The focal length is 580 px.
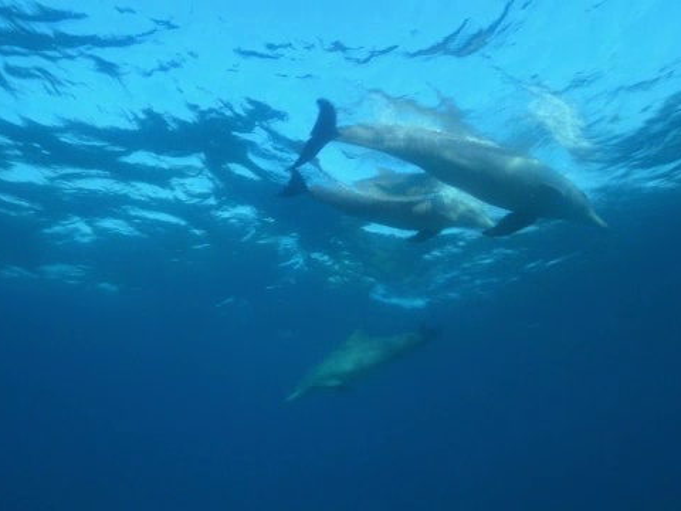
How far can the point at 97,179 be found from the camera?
686 inches

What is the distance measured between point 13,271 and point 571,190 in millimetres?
25965

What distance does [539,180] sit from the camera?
260 inches

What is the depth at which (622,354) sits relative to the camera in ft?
143

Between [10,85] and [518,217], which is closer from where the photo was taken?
[518,217]

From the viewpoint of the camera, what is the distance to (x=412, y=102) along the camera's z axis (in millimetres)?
12202

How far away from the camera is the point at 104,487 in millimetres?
63866

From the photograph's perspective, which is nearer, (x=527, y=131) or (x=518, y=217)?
(x=518, y=217)

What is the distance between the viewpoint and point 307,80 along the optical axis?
465 inches

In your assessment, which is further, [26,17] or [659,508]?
[659,508]

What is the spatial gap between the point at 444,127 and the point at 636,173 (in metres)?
8.27

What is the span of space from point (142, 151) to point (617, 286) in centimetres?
2387

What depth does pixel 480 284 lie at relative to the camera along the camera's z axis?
89.1 ft

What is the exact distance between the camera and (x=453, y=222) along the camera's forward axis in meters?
7.75

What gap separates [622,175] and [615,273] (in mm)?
11107

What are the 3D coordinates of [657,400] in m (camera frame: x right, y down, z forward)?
(35.52, 16.35, 67.75)

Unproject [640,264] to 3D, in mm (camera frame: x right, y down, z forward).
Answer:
(13417, 411, 26995)

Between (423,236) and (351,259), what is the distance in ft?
51.7

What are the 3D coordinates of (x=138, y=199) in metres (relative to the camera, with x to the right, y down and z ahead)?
(-6.72, -1.86, 18.83)

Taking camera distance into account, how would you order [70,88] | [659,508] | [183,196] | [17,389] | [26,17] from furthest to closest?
[659,508]
[17,389]
[183,196]
[70,88]
[26,17]

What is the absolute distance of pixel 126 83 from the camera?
1250 centimetres

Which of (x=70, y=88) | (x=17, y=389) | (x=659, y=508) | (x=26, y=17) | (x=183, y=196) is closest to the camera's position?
(x=26, y=17)

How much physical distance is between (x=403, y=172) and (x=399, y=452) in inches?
2787
